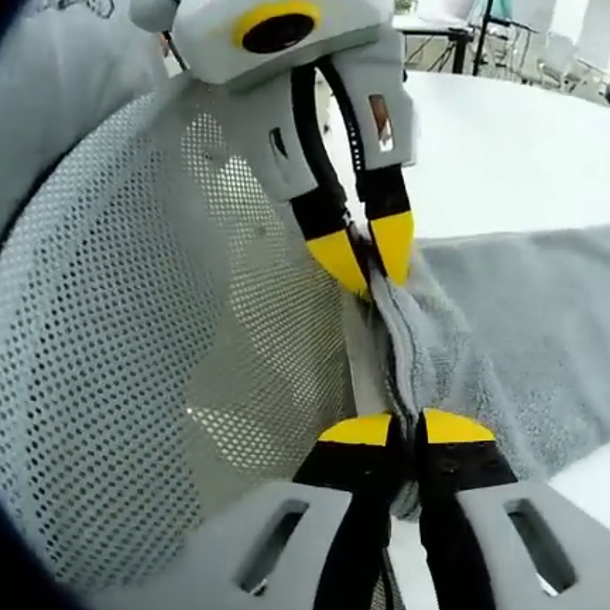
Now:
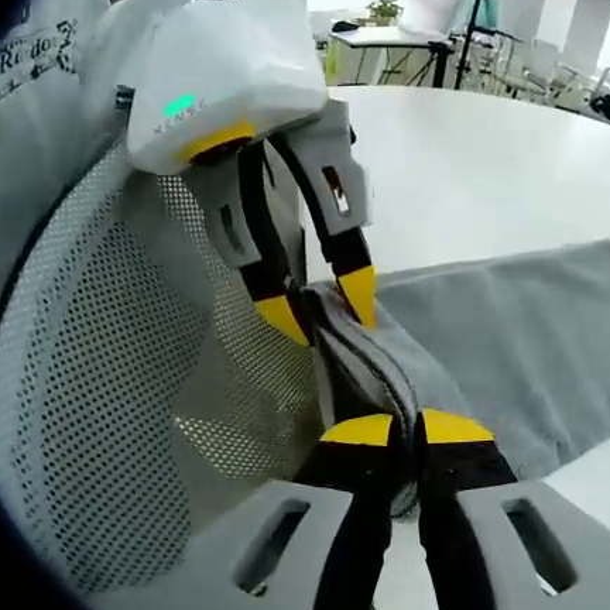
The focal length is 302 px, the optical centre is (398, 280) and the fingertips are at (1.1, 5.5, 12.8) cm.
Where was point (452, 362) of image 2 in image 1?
[492, 331]
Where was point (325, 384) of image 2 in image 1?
[364, 348]
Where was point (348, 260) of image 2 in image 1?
[384, 202]
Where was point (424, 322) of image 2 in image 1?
[463, 289]
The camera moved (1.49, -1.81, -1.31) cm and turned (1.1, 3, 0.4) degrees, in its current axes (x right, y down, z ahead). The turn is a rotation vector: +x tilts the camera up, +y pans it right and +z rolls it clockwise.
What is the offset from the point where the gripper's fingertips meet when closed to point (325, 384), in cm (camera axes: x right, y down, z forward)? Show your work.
Same point in image 1: (364, 348)
Lens distortion: too large to triangulate
Depth ≈ 17.3 cm
Right of the camera ≈ -4.5 cm
Down from the camera ≈ 6.4 cm
From the fingertips = (right, down, depth) - fingertips = (-4.5, 6.4, 17.3) - (1.1, 5.5, 12.8) = (-5.6, 0.9, 4.5) cm
Would closing now pinch that exact spot? no
